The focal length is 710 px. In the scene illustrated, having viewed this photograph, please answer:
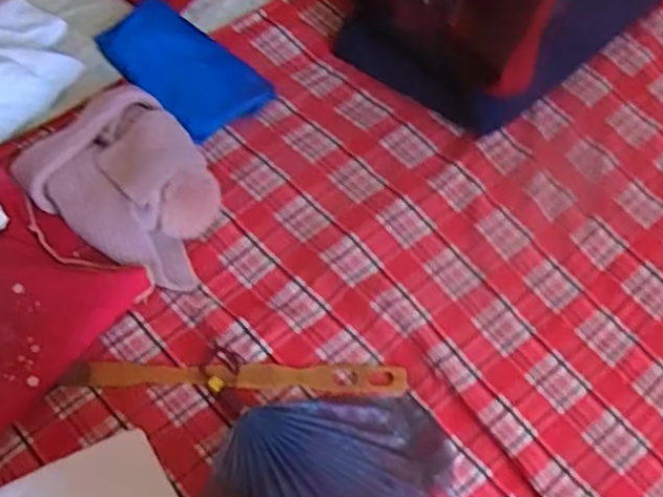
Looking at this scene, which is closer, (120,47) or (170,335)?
(170,335)

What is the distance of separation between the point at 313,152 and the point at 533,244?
0.367 meters

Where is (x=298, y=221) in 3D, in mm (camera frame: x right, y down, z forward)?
(-49, -40, 1072)

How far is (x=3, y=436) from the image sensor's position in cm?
88.3

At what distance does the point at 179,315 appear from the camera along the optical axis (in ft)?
3.305

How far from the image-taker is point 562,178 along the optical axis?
1.121 m

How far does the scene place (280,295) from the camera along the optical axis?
1019 mm

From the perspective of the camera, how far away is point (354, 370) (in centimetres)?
97.7

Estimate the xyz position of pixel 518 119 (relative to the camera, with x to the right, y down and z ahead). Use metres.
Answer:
(0.300, -0.206, 1.165)

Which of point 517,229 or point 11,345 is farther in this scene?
point 517,229

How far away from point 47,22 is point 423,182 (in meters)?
0.716

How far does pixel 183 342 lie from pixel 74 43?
59.4 centimetres

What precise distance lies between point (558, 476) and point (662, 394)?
0.196 metres

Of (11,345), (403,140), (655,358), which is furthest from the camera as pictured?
(403,140)

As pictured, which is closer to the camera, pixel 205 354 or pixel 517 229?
pixel 205 354

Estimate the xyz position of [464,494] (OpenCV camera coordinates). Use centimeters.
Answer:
(17.1, 31.6, 89.9)

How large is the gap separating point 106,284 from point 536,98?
0.730 metres

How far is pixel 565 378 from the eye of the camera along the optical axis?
0.969 m

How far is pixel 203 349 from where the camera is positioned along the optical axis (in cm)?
97.4

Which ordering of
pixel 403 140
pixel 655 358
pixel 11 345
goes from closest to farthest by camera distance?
pixel 11 345, pixel 655 358, pixel 403 140

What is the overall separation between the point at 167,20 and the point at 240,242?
0.456 m

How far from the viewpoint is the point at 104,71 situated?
120.5cm

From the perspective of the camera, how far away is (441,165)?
1.117 metres
